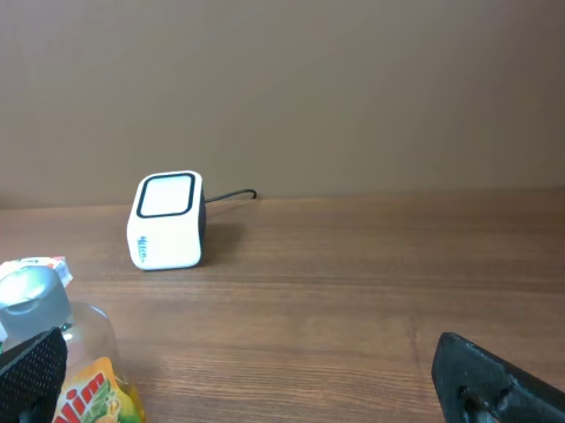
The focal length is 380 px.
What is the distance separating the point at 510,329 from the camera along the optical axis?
1.136ft

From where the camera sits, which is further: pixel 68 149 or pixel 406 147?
pixel 68 149

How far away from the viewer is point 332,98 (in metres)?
0.558

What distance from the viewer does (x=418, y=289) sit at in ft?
1.321

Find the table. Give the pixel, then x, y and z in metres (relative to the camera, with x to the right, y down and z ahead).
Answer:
(349, 293), at (0.068, 0.085, 0.406)

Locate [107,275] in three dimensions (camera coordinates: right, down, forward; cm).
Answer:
(-22.1, 8.1, 46.6)

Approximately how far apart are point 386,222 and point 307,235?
0.111m

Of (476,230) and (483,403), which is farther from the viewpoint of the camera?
(476,230)

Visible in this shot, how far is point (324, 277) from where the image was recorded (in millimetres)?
432

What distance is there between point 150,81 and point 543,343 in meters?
0.569

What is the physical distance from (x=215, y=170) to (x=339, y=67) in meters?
0.248

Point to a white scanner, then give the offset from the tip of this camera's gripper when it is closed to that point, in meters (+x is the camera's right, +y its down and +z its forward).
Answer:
(166, 221), offset (-0.132, -0.023, 0.357)

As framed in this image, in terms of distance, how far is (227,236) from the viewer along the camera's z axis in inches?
20.92

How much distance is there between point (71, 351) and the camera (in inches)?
7.39

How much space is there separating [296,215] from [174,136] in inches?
9.19

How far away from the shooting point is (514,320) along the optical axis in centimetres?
35.6

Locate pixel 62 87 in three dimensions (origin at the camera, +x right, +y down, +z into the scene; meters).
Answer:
(-0.352, -0.200, 0.581)

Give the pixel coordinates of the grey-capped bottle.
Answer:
(41, 323)

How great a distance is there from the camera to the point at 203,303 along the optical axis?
0.404 m

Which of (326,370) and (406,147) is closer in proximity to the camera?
(326,370)
